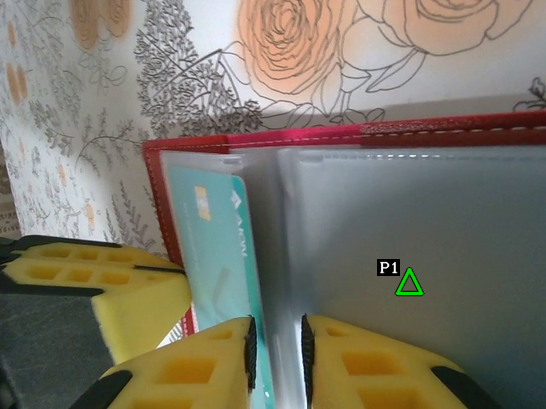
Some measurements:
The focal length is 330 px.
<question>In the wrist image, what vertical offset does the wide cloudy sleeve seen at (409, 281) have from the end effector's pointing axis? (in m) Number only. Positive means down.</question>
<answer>-0.026</answer>
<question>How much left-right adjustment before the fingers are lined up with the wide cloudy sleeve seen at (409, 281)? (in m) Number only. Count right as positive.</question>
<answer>0.028</answer>
